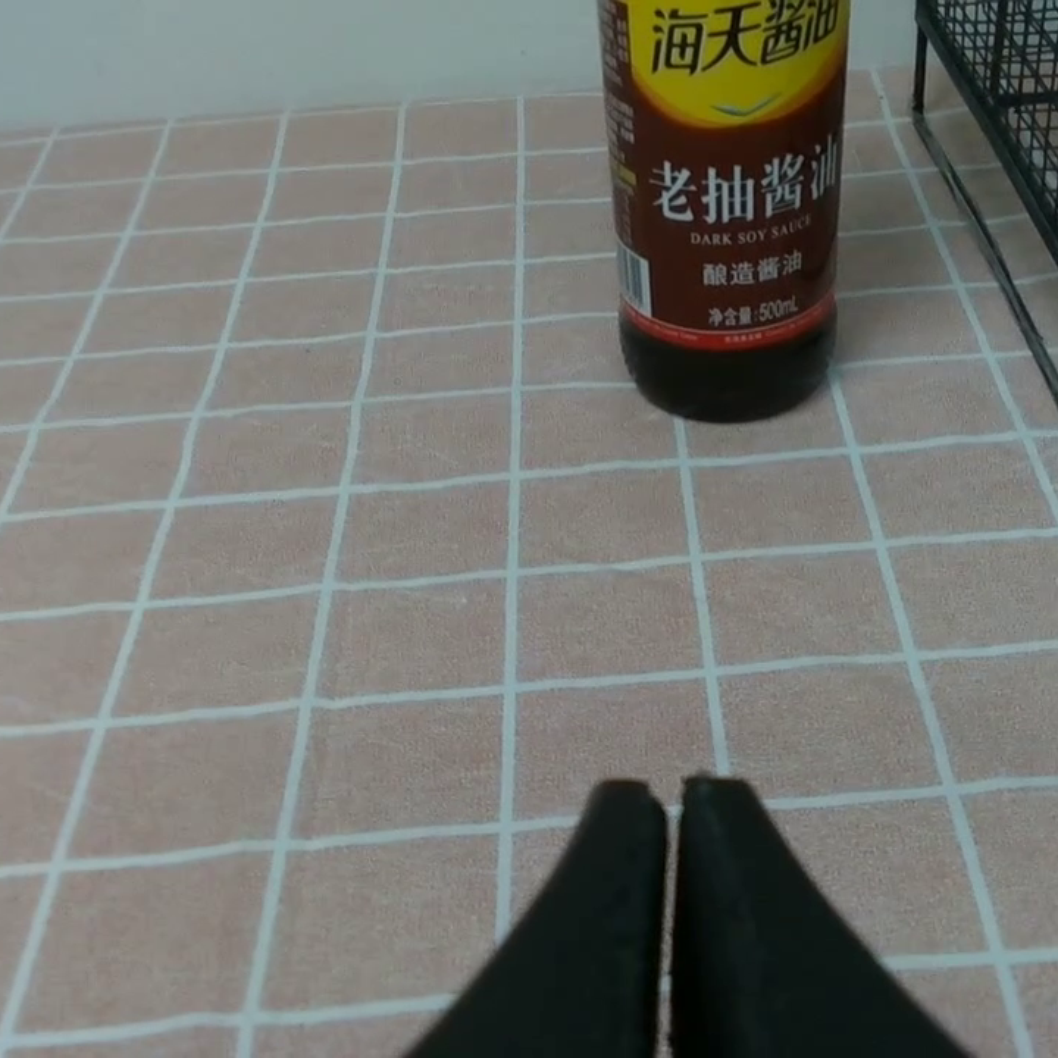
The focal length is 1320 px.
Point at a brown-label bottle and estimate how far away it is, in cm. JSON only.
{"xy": [726, 68], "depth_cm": 32.2}
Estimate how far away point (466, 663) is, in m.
0.336
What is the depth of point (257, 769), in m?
0.314
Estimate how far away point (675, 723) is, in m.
0.319
